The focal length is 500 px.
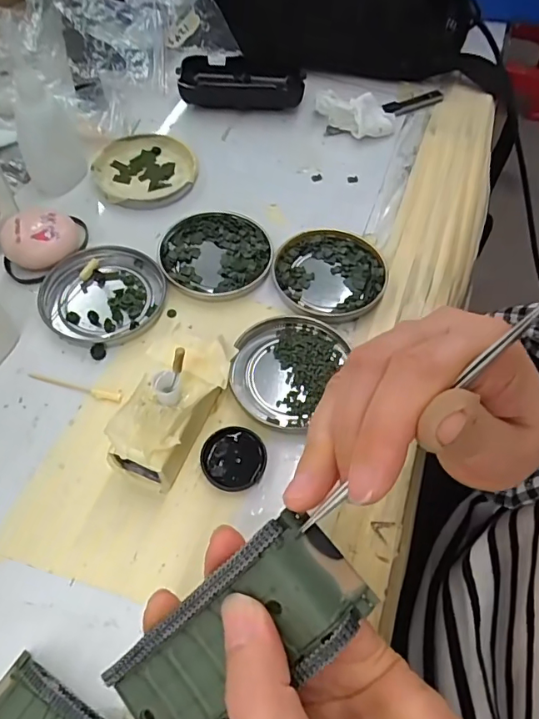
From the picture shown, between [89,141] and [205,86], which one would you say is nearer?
[89,141]

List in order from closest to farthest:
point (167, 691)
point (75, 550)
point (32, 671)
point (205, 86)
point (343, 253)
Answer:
point (167, 691) < point (32, 671) < point (75, 550) < point (343, 253) < point (205, 86)

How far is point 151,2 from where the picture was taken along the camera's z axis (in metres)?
0.501

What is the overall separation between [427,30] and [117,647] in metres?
0.582

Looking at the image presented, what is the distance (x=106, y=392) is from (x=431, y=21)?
47.4cm

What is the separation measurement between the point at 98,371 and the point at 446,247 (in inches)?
10.38

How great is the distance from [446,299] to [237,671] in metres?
0.278

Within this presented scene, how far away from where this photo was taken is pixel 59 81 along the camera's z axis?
1.517ft

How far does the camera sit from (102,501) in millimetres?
268

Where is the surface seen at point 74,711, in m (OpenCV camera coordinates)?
(-0.080, 0.144, 0.205)

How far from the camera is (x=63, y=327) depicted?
324mm

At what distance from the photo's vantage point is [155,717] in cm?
17.8

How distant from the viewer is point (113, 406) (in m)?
0.296

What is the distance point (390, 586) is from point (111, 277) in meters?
0.261

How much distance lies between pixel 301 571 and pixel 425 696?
0.065m

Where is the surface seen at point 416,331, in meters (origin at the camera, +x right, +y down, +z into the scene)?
(0.053, -0.010, 0.175)

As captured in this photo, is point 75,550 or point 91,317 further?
point 91,317

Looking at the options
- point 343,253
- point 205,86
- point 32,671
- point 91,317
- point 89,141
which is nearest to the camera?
point 32,671

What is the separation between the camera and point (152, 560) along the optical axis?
0.254 m

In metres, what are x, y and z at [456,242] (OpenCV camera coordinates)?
(0.143, -0.089, 0.375)

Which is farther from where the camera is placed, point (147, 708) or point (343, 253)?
point (343, 253)

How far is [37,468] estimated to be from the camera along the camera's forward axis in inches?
10.91

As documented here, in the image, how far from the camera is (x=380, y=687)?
0.175 meters
